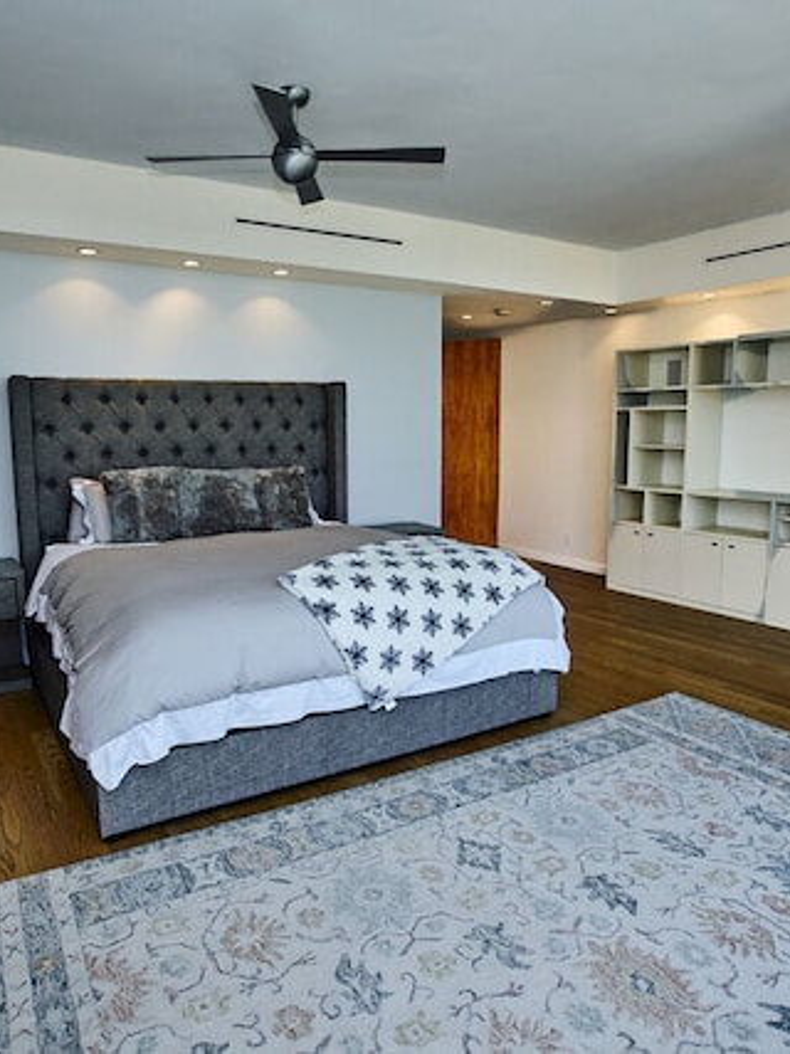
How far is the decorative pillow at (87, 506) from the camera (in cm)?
387.3
